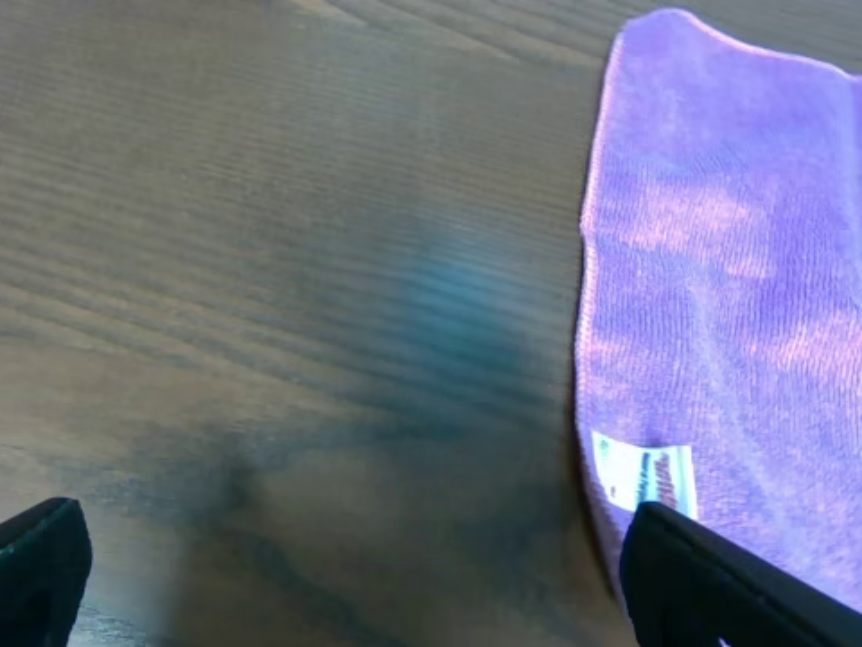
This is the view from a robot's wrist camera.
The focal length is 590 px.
[request] How far must I push the gripper forward so the fingertips line up with the purple cloth at <751, 315>?
Options: 13cm | 31cm | 47cm | 20cm
[reply] 13cm
[request] Is the gripper more to the left than the white label at <643, 475> is?
Options: Yes | No
[reply] Yes
[request] Relative to my fingertips, how far to the side is the purple cloth at <751, 315>?
Options: 15cm left | 15cm right
[reply] 15cm right
[request] Compute the distance along the gripper's forward axis from the finger tips to the white label at <643, 475>.
Options: 16cm | 4cm | 32cm | 8cm
[reply] 8cm
